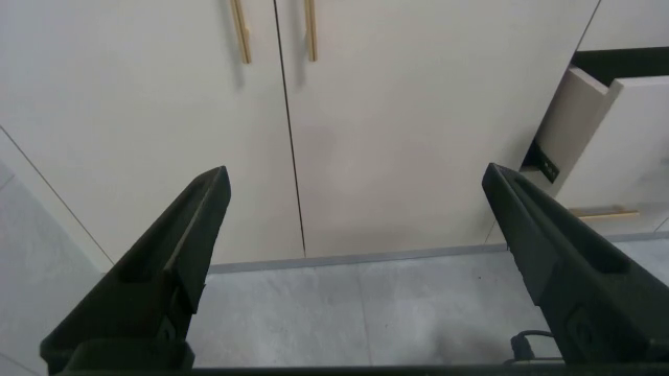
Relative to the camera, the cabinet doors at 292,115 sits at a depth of 49.5 centimeters.
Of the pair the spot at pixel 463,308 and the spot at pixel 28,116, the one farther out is the spot at pixel 463,308.
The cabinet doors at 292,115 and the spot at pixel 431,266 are 55.3 centimeters apart.
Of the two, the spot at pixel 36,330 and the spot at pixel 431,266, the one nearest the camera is the spot at pixel 36,330.
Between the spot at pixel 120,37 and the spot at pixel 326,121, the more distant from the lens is the spot at pixel 326,121.
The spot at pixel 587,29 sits 45.3 centimeters from the camera.
